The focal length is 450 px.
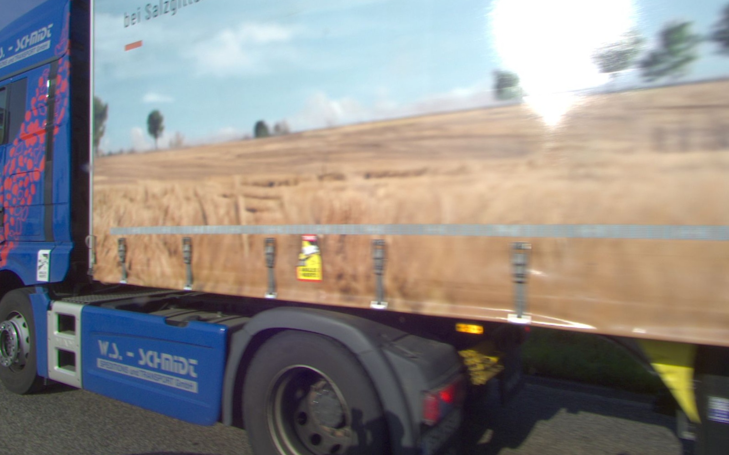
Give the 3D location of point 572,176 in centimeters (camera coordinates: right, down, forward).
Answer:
(93, -22, 200)

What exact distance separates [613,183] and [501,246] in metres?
0.57

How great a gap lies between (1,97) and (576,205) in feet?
18.2

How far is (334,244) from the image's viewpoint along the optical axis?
8.88 ft

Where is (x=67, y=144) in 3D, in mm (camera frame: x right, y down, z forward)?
(-2492, -672, 3757)

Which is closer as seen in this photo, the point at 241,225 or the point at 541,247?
the point at 541,247

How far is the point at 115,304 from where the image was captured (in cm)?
362

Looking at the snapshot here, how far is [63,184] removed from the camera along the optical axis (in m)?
3.77

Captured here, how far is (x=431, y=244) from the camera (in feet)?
7.52

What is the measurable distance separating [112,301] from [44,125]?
1676 millimetres

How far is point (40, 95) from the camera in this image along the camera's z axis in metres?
4.07

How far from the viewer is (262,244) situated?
114 inches

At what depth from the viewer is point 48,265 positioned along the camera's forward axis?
3.87 metres

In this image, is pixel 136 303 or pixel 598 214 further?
pixel 136 303

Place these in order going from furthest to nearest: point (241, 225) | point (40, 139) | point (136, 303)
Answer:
point (40, 139) > point (136, 303) > point (241, 225)

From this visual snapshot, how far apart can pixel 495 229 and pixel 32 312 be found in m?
4.06

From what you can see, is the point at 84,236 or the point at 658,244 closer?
the point at 658,244

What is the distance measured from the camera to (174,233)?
9.49ft

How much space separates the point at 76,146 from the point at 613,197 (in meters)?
4.21

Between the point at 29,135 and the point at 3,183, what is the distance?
611mm

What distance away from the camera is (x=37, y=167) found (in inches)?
160

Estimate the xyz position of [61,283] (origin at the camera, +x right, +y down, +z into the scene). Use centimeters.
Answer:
(-273, 49, 403)

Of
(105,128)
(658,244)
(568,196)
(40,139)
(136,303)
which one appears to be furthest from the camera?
(40,139)
